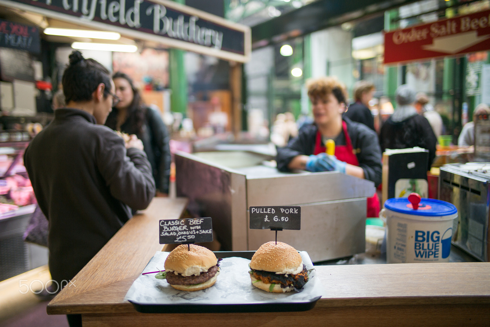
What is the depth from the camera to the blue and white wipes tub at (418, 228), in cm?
123.7
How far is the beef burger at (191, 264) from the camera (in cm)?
96.5
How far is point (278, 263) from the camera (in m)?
0.95
